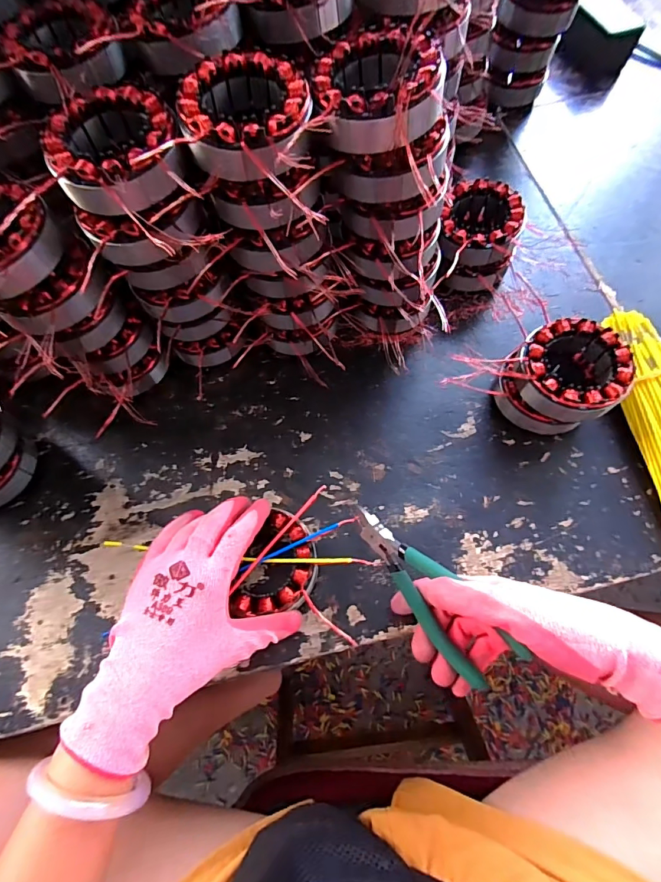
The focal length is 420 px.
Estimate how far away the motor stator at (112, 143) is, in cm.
28.8
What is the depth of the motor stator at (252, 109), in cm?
28.2
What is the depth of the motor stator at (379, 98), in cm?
28.2
